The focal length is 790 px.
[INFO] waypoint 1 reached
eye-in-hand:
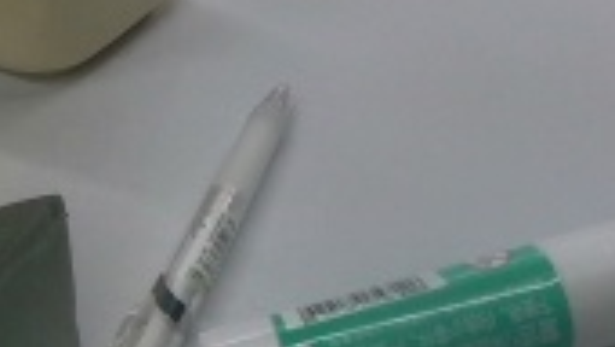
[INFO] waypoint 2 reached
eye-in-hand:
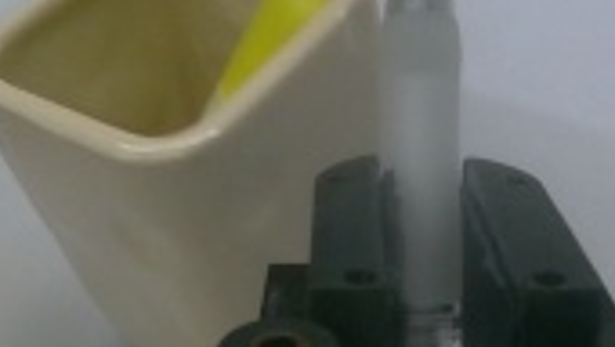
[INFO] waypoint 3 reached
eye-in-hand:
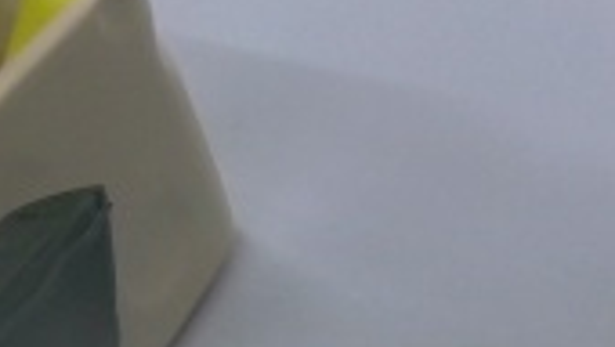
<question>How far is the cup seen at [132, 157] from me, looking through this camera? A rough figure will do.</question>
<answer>~19 centimetres</answer>
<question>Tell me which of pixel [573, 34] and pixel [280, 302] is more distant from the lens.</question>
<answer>pixel [573, 34]</answer>
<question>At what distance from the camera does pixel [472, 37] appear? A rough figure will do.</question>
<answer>~30 centimetres</answer>
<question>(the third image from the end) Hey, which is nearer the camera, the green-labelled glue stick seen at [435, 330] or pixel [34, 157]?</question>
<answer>the green-labelled glue stick seen at [435, 330]</answer>
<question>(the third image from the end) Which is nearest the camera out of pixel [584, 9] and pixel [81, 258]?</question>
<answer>pixel [81, 258]</answer>
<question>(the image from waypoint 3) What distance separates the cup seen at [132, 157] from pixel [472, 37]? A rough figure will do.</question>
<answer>~16 centimetres</answer>
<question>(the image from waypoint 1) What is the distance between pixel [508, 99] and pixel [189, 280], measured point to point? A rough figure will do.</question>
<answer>~12 centimetres</answer>
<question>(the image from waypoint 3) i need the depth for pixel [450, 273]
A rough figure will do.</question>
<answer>~23 centimetres</answer>
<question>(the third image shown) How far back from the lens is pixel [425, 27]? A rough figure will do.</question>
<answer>~31 centimetres</answer>
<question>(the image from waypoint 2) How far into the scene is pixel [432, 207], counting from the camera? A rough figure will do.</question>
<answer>~9 centimetres</answer>
